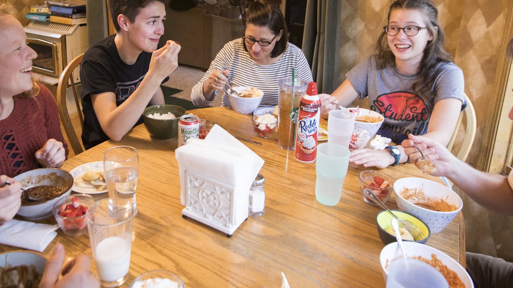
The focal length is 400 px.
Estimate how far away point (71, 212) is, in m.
0.990
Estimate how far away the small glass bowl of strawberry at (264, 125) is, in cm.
163.9
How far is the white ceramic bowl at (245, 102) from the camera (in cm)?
187.5
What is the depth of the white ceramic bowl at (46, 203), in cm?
114.7
